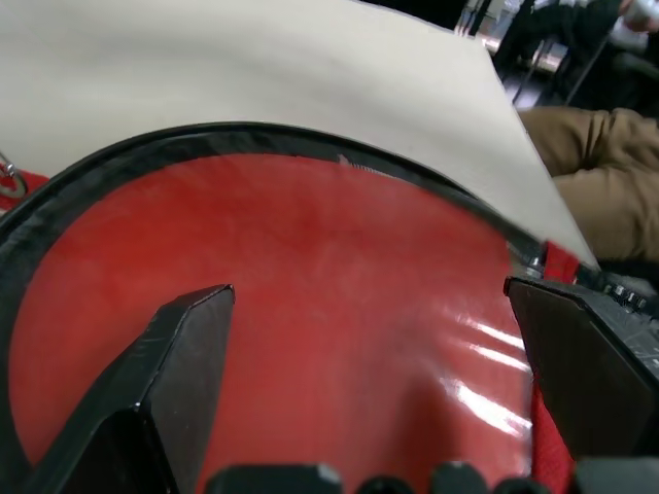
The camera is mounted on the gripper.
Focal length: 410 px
Which has the larger distance to the camera, the case at [340, 237] or pixel [625, 388]?
the case at [340, 237]
What is the range offset of pixel [460, 213] behind pixel [28, 312]?
80 mm
Less than 90 mm between the lens and pixel [530, 424]? Return a boolean.
false
Can you tell how far pixel [446, 300] is from the camera?
136 mm
Is pixel [325, 206] less than 100 mm away from where the picture was taken? Return a boolean.
false
Pixel [309, 314] is how far from the camera?
123 mm
